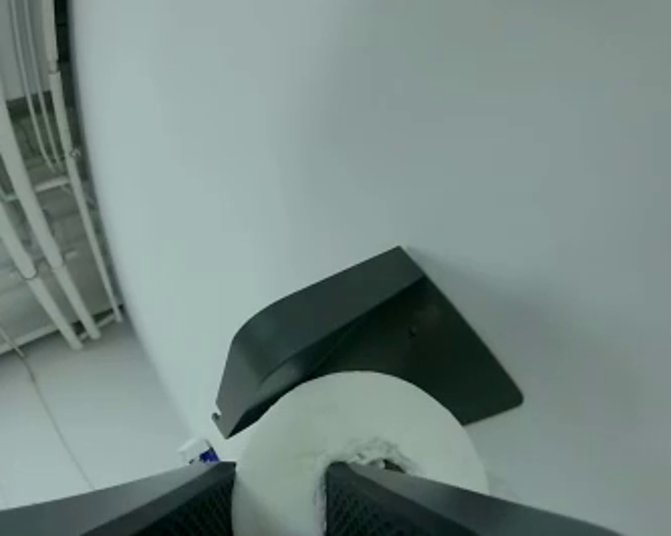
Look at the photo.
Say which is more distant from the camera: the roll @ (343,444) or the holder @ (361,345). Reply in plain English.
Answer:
That's the holder.
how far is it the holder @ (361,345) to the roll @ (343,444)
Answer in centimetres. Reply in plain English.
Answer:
Looks like 9.4 cm.
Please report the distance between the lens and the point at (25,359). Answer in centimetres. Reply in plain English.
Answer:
Around 151.4 cm.
